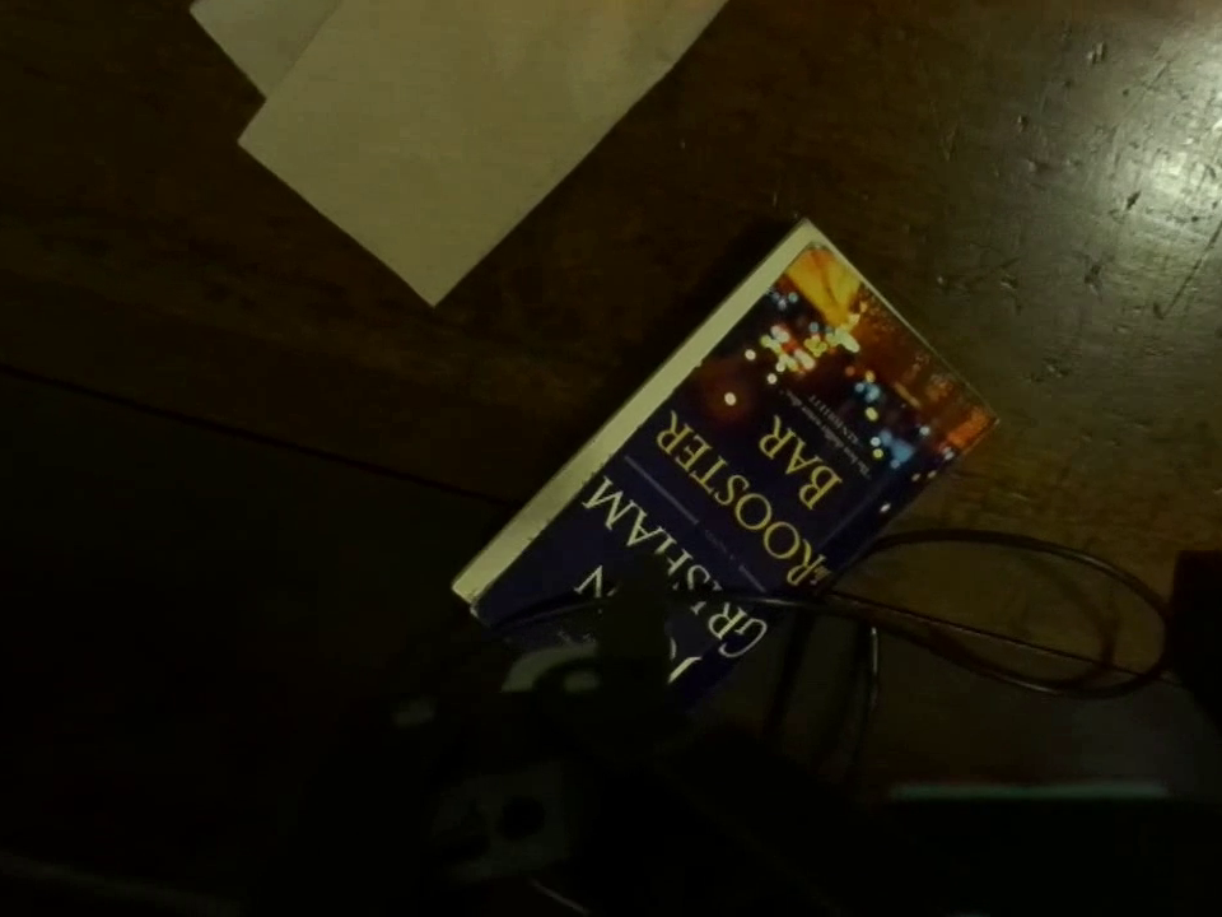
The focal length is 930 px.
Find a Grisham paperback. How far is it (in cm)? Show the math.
Location: (793, 424)
Edge pixels: (627, 401), (812, 593)
Apparent span = √((812 - 627)² + (593 - 401)²) = 267 px
Physical span ≈ 9.9 cm
Distance from the camera = focal length · physical span / apparent span = 930 · 9.9 / 267 = 34.5 cm
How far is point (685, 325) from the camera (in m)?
0.359
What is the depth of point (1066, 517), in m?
0.390
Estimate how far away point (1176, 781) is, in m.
0.428
